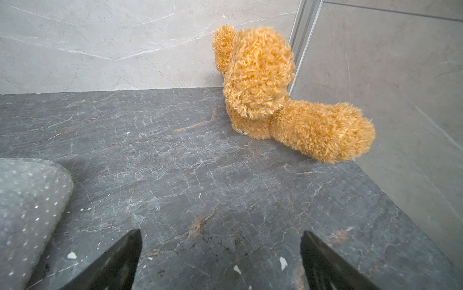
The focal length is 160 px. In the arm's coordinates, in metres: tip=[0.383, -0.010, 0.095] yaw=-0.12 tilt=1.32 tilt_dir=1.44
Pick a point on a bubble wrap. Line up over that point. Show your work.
Bubble wrap: pixel (36, 182)
Going straight down, the gripper lands at: (218, 278)
Gap right in the image ~ -0.176 m
Gap up in the image ~ 0.052 m
Image right, in the arm's axes = (cos(yaw), sin(yaw)) = (cos(-0.12), sin(-0.12)) = (0.993, -0.120)
Image up, in the arm's axes = (-sin(yaw), cos(yaw)) = (0.120, 0.993)
Move = gap right * image right + gap up * image up = -0.176 * (0.993, -0.120) + 0.052 * (0.120, 0.993) = (-0.169, 0.073) m
Target = tip + move = (0.383, -0.010) + (-0.169, 0.073) = (0.214, 0.063) m
Distance to move = sqrt((-0.169)**2 + 0.073**2) = 0.184 m
Lined up before the move (within 0.02 m)? 0.184 >= 0.02, so no
